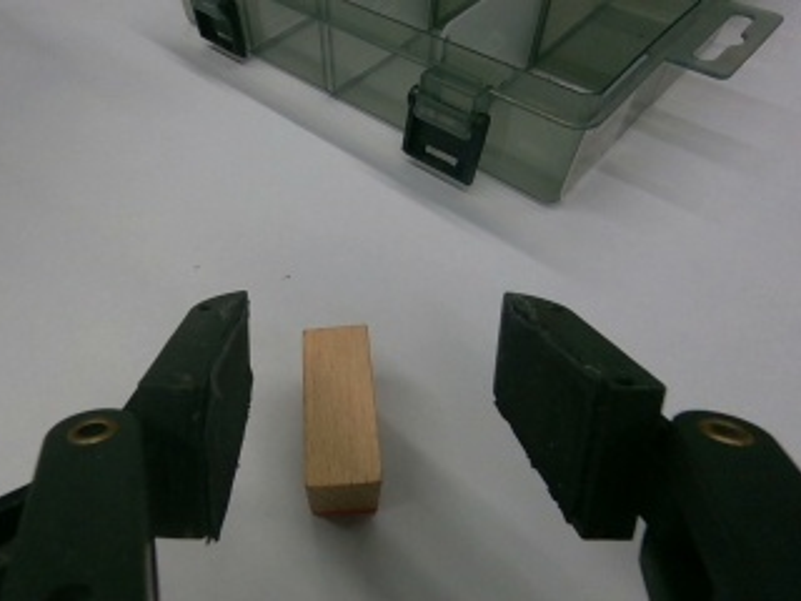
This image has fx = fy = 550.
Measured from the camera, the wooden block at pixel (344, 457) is 0.105 m away.
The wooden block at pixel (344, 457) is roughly 0.014 m across.
